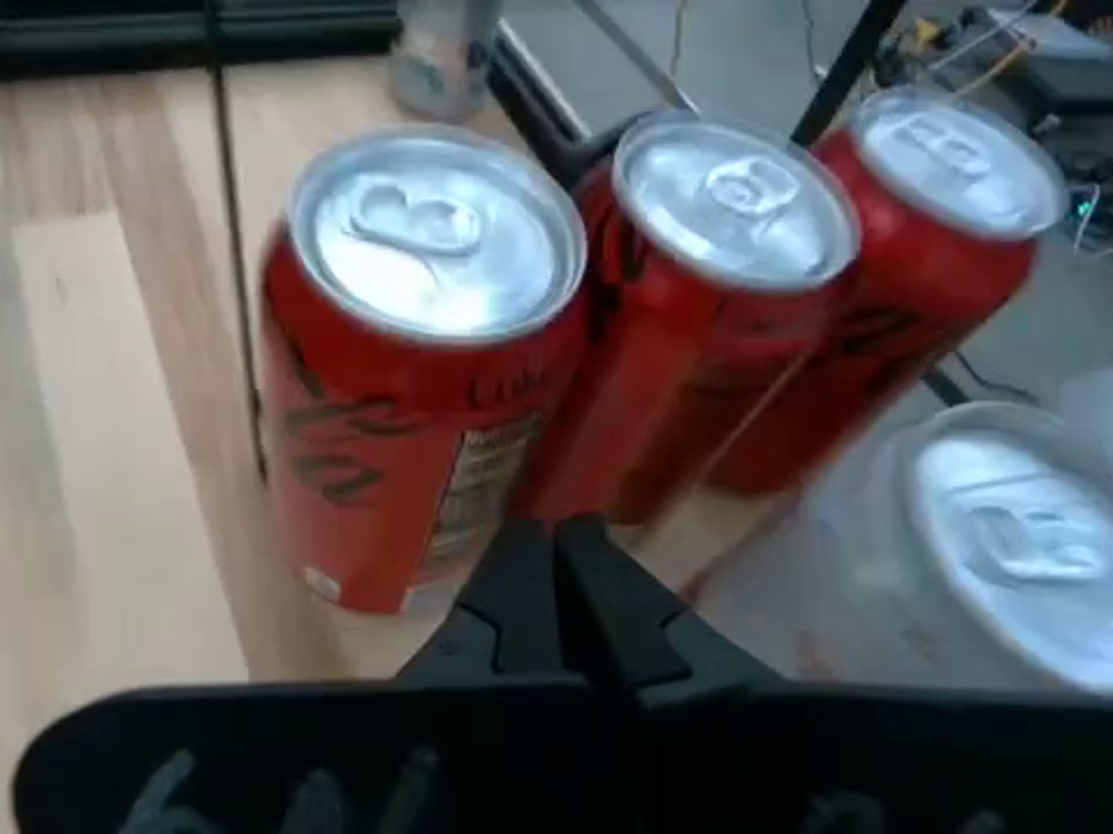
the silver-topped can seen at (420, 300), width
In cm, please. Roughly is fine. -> roughly 6 centimeters
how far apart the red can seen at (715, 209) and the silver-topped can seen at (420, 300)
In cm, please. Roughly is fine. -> That's roughly 7 centimeters.
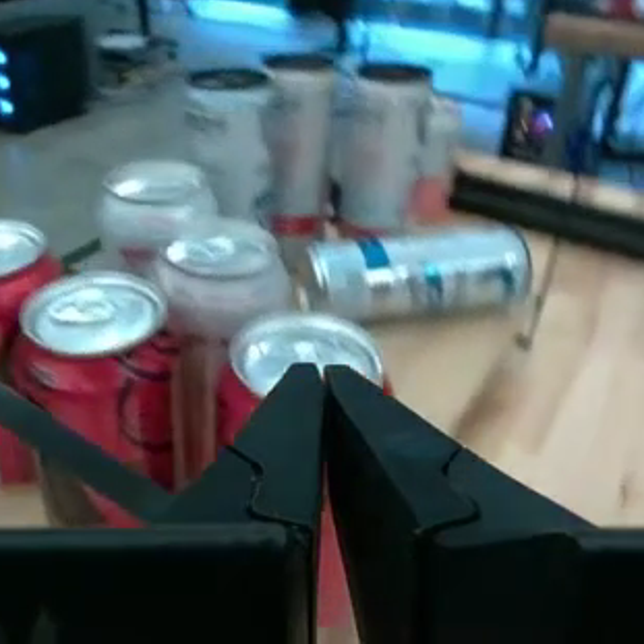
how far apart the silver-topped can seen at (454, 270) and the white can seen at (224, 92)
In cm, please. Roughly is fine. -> That's roughly 20 centimeters.
